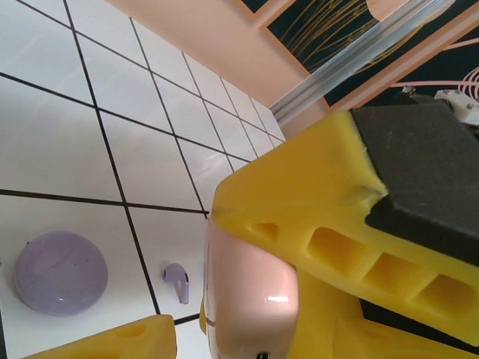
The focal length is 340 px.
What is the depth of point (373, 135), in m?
0.076
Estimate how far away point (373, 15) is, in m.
0.688
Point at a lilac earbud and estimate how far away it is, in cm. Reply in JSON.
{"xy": [178, 281], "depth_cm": 27.5}
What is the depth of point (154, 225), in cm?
29.1
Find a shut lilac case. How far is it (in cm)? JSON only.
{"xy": [61, 272], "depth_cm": 18.3}
